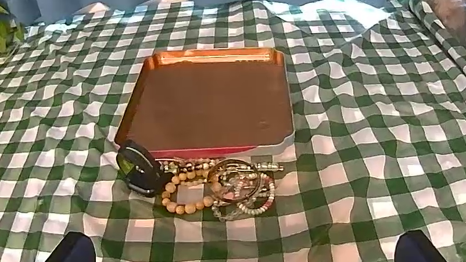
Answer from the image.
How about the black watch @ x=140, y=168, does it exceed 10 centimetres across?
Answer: No.
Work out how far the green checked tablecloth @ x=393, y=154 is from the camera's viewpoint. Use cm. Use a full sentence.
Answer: The camera sees the green checked tablecloth @ x=393, y=154 at a depth of 44.4 centimetres.
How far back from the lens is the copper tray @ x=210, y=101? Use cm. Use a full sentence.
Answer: Looking through the camera, the copper tray @ x=210, y=101 is about 55.6 centimetres away.
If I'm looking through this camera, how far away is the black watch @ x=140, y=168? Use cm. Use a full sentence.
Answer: The distance from the camera to the black watch @ x=140, y=168 is 40.7 centimetres.
